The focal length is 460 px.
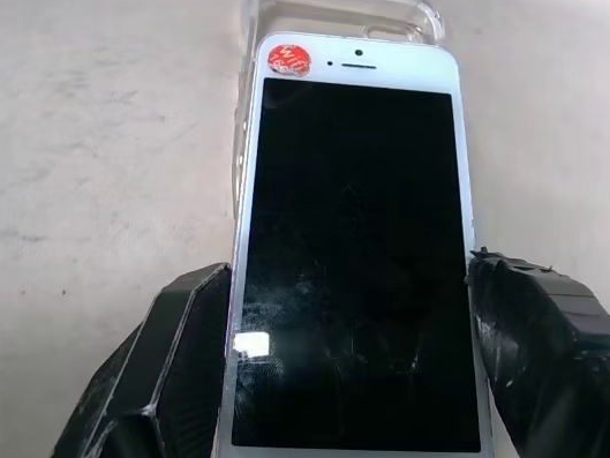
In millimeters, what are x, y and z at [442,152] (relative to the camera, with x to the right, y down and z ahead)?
(34, -19, 114)

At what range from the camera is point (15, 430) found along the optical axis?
91 mm

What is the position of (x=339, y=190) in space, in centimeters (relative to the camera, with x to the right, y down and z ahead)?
(0.8, -0.9, 10.6)

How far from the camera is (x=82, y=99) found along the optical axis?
0.114 meters

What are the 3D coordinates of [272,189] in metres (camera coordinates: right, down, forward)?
(-0.007, -0.009, 0.104)

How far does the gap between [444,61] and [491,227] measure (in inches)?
1.90

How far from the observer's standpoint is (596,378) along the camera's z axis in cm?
5.9

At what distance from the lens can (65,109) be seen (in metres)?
0.112

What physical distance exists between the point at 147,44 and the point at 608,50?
15.3 centimetres

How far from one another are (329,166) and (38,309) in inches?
2.85

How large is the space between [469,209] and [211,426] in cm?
7.4

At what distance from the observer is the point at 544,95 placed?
147mm

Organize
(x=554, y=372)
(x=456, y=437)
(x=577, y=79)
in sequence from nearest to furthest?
(x=554, y=372), (x=456, y=437), (x=577, y=79)

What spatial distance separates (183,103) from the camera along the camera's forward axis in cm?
11.9

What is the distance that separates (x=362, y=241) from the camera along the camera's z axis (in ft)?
0.333

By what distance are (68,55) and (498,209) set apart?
12.3 centimetres

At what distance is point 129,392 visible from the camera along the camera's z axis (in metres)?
0.060

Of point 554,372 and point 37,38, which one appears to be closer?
point 554,372

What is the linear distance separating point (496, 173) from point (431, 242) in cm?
4.6

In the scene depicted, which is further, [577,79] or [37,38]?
[577,79]

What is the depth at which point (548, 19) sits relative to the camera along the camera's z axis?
15.5cm

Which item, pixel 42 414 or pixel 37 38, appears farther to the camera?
pixel 37 38

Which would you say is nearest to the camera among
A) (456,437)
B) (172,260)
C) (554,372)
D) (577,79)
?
(554,372)
